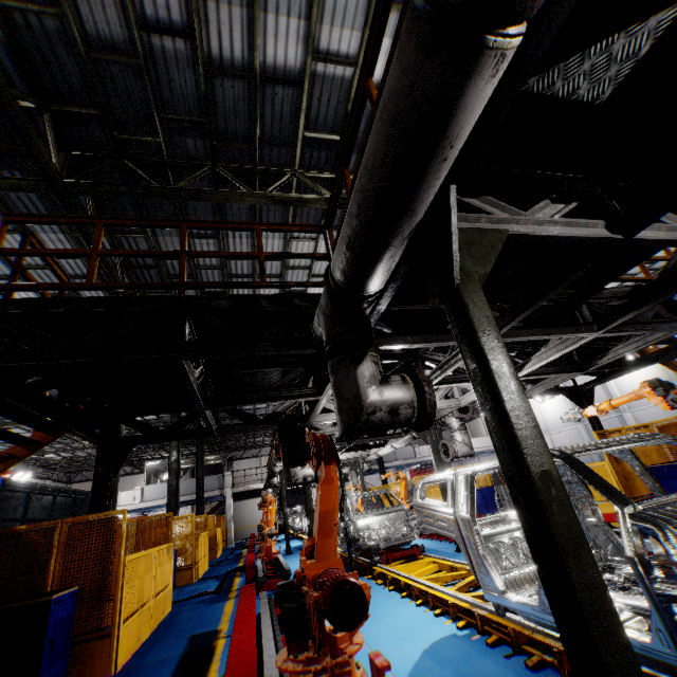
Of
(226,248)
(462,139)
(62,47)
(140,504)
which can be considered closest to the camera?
(462,139)

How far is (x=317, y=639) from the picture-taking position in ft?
8.02

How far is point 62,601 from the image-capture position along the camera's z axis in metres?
4.98

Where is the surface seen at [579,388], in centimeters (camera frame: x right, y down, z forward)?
(706, 147, 993)

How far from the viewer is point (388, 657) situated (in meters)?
4.00

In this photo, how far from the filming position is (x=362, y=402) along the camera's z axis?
279cm

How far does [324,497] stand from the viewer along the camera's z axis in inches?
128

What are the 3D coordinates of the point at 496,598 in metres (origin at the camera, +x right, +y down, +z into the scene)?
(1.66, 2.73, 3.55)

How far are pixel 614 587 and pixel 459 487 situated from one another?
6.30 ft

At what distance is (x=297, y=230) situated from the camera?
16.5 ft

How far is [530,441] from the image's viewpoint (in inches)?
67.7

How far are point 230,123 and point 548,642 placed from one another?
940 cm

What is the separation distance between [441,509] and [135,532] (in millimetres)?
8788

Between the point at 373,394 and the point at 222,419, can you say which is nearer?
the point at 373,394

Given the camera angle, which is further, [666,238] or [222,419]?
[222,419]

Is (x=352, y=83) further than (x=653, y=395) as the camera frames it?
Yes

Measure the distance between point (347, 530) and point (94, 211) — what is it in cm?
896

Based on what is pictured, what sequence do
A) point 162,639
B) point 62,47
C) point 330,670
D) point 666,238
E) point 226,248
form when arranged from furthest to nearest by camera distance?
1. point 226,248
2. point 162,639
3. point 62,47
4. point 666,238
5. point 330,670

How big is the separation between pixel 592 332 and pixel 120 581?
8595 millimetres

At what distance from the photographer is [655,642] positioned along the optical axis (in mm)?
2145

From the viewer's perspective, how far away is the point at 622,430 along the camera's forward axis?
9.25 meters

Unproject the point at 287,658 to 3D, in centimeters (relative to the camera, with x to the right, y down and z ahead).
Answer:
(-38, 237, 251)

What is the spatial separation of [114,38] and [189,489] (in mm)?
28878
